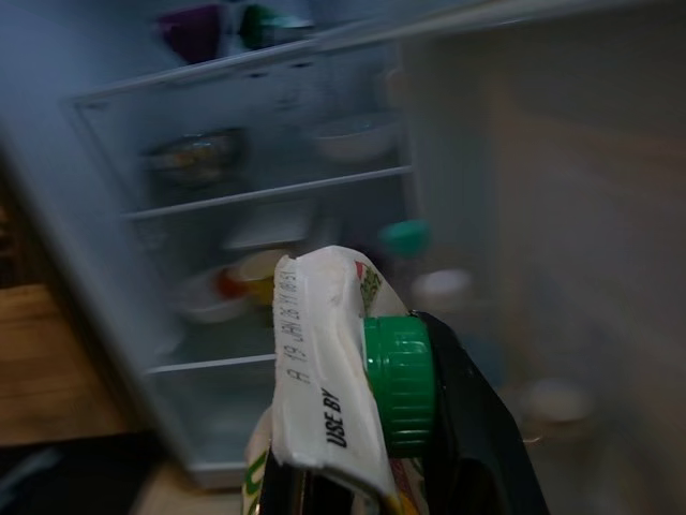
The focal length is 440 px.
[request] Tell me how far into the scene the green cap near <398, 380> sits, measured from the camera.
[a] 7 cm
[b] 5 cm
[c] 10 cm
[reply] a
[request] Estimate the distance between the camera and the spot at <434, 388>.
[a] 15 cm
[b] 7 cm
[c] 70 cm
[d] 33 cm
[reply] b
[request] What's the spatial distance between the spot at <444, 394> and the spot at <338, 351>?
[a] 3 cm
[b] 2 cm
[reply] b
